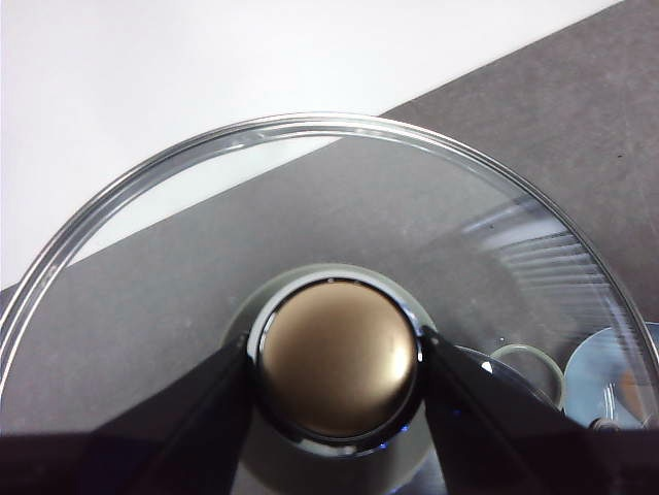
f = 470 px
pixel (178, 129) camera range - 656 millimeters
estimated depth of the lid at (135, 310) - 666 millimeters
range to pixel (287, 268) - 666 millimeters
